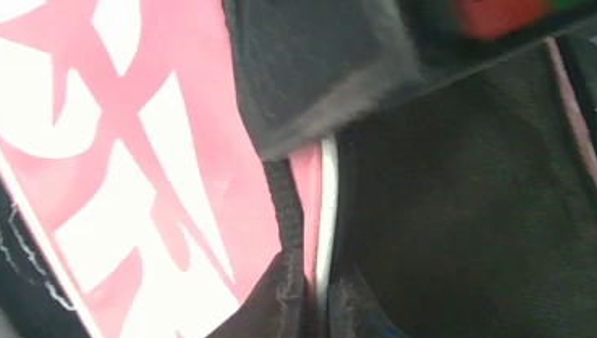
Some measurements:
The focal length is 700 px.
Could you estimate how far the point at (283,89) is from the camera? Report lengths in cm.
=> 11.6 cm
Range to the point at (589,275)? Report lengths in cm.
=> 22.4 cm
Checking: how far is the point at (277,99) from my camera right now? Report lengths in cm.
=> 11.9 cm
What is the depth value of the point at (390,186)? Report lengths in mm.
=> 226 mm
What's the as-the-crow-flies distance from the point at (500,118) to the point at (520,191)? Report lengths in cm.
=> 2.5 cm
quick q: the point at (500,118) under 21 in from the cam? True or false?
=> true
